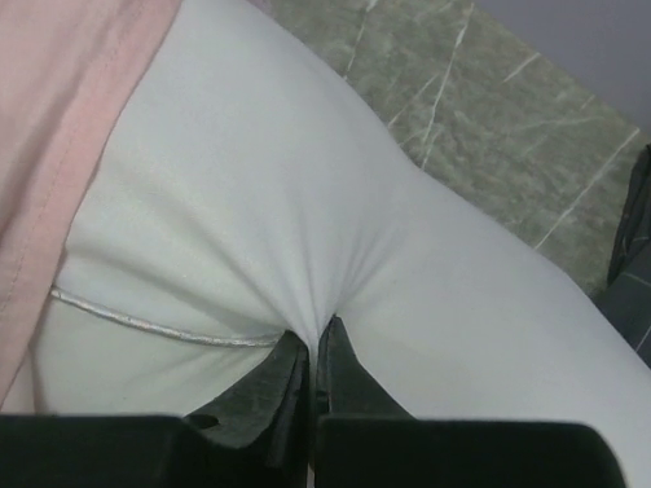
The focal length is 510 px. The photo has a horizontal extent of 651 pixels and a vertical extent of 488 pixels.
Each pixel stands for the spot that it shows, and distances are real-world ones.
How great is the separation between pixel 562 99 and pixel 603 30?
0.262ft

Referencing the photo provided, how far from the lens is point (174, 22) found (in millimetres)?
157

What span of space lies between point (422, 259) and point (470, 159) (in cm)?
38.2

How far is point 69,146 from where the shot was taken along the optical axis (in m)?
0.142

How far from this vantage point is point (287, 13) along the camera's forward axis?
19.86 inches

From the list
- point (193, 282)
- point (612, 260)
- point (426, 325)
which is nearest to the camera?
point (193, 282)

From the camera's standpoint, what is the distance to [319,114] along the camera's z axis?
16.4 cm

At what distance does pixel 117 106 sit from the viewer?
0.144 meters

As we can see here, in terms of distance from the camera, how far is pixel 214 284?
13.9 centimetres

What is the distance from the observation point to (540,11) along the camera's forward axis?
52.8 cm

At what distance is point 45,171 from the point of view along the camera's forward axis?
0.464 feet

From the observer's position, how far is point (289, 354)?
109 millimetres

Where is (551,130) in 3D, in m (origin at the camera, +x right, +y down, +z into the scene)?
(0.249, -0.125, 0.555)

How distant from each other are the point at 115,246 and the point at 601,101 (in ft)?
1.967

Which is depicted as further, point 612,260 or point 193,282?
point 612,260

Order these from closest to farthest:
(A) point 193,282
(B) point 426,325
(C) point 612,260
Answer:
(A) point 193,282 → (B) point 426,325 → (C) point 612,260

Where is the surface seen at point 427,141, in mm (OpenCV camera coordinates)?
(103, -103, 515)

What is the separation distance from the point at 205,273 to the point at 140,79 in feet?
0.195

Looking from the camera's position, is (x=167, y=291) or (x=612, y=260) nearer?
(x=167, y=291)

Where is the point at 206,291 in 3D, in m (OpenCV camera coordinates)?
(-0.032, 0.013, 0.139)

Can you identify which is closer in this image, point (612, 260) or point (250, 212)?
point (250, 212)

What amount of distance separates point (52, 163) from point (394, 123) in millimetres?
408

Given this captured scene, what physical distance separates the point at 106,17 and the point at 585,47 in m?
0.533
